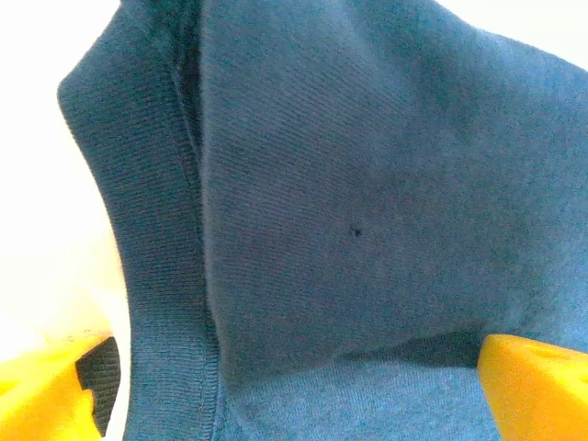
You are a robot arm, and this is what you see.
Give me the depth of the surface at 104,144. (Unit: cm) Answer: 7.7 cm.
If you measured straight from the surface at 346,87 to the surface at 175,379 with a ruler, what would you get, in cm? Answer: 8.0 cm.
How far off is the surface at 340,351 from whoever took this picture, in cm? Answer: 9.1 cm.
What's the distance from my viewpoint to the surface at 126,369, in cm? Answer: 9.4 cm.
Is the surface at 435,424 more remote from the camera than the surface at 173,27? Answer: Yes.
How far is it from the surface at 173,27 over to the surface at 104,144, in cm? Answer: 2.8 cm.
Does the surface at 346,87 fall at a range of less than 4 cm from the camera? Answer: No.
